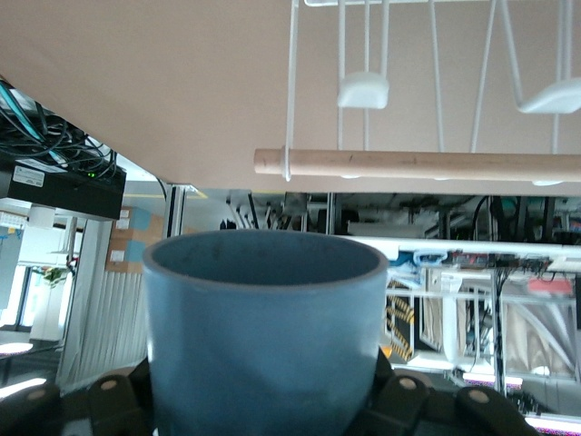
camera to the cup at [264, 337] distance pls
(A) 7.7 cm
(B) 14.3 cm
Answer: A
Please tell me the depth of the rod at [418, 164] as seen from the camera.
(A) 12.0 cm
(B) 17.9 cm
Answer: B
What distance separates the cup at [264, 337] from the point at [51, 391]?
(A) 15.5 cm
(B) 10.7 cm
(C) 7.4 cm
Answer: C
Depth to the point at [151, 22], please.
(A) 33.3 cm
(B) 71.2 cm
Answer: A
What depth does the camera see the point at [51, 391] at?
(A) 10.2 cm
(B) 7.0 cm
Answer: A
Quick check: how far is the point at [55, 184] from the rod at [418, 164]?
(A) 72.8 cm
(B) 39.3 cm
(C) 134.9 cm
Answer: A
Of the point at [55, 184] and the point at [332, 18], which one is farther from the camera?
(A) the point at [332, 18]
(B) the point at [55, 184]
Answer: B
